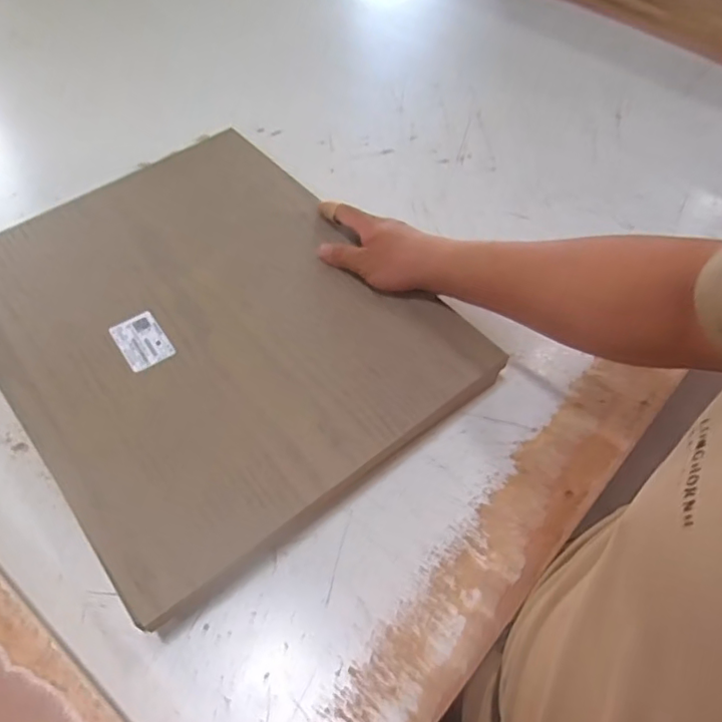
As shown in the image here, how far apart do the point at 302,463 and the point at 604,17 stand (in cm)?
84.1

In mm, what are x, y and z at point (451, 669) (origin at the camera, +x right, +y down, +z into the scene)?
(65, 220, 395)

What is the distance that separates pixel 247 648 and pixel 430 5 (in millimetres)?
895

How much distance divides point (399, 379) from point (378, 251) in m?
0.125

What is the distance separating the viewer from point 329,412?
479 mm

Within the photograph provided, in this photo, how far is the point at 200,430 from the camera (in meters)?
0.465

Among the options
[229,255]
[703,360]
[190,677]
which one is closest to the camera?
[190,677]

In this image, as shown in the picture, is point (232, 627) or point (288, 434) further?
point (288, 434)

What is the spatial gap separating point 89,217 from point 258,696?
1.606 feet

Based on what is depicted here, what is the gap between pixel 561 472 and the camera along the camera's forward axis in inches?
19.25

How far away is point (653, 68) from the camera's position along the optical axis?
846mm

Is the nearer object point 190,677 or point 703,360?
point 190,677

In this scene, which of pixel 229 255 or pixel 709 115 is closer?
pixel 229 255

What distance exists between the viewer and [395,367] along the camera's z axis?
1.656 feet

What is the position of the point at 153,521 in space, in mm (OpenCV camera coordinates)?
(-155, 121, 419)

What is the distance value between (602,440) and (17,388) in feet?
1.648

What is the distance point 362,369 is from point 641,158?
0.469m

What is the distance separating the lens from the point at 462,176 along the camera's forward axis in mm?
710

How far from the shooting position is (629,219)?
68.2cm

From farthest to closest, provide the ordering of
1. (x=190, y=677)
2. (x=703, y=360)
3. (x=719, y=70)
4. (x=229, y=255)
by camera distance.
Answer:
(x=719, y=70)
(x=229, y=255)
(x=703, y=360)
(x=190, y=677)

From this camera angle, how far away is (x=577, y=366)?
550mm

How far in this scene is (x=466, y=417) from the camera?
0.518 m

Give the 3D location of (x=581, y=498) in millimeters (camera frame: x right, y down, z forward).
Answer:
(182, 115, 475)
